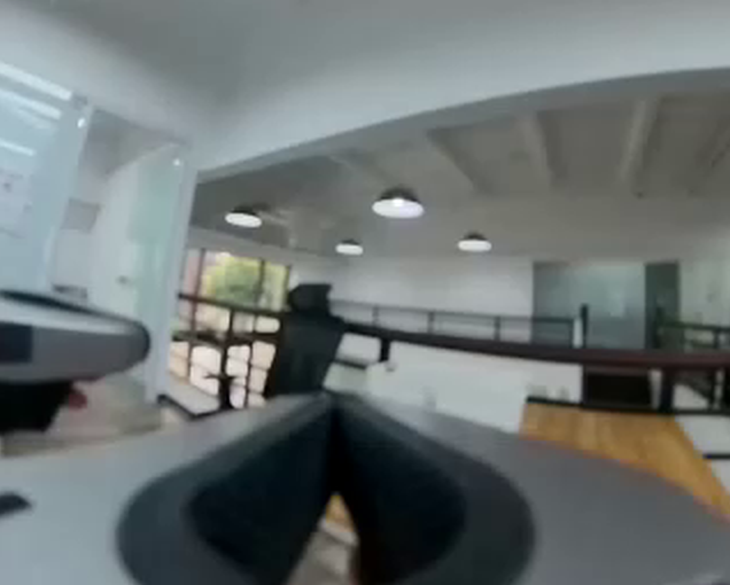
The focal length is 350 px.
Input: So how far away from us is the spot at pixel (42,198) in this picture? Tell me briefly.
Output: About 1.84m from the camera.
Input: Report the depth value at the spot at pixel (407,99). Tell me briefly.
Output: Depth: 1.79m.
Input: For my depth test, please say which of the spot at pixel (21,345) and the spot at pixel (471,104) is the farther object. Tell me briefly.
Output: The spot at pixel (471,104) is the more distant one.
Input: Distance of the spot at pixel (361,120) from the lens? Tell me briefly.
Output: It's 1.94m away.
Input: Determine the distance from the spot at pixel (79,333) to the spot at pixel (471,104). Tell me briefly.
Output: It's about 1.89m.
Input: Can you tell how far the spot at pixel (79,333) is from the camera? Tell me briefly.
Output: Estimated at 0.15m.
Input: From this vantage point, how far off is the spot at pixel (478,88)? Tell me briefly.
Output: Somewhere near 1.56m.
